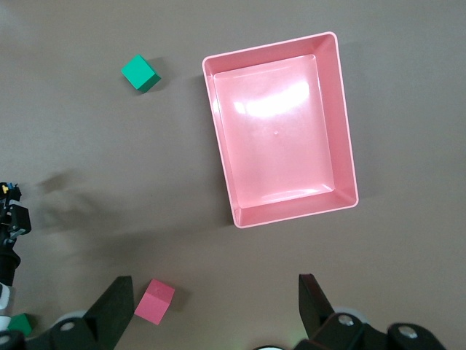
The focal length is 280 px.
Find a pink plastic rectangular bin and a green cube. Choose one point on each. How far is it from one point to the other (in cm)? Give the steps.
Pink plastic rectangular bin: at (277, 94), depth ≈ 59.5 cm
Green cube: at (143, 76), depth ≈ 54.8 cm
Difference across the image ≈ 27.1 cm
Depth difference = 59.5 − 54.8 = 4.7 cm
Straight-line distance = √(difference across the image² + depth difference²) = √(27.1² + 4.7²) = 27.5 cm
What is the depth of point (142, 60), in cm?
54.2
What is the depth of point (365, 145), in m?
0.612
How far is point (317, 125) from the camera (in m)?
0.604
